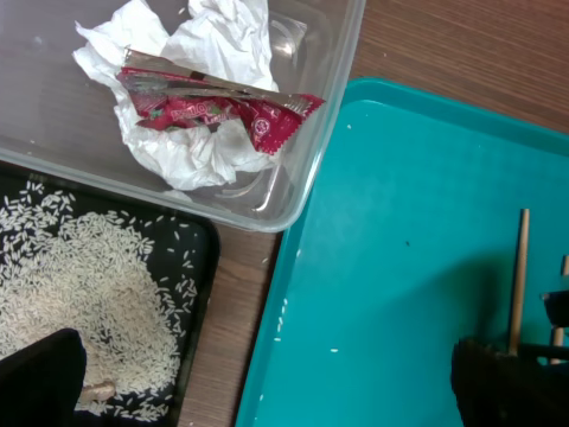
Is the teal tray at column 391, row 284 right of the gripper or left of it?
I'd say right.
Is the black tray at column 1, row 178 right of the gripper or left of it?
I'd say left.
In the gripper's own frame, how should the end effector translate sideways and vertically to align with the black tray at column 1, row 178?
Move the gripper 207 mm to the left and 32 mm down.
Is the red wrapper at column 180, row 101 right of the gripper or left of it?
I'd say left.
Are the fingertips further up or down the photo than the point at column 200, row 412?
In the photo, the fingertips appear further up.
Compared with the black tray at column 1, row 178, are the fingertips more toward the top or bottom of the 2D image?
The fingertips are closer to the bottom edge than the black tray at column 1, row 178.
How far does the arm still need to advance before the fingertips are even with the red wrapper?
Still 193 mm.
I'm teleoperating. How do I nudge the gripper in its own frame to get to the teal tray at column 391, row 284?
In the gripper's own frame, the offset from the fingertips to the teal tray at column 391, row 284 is 104 mm to the right, 126 mm down and 199 mm forward.
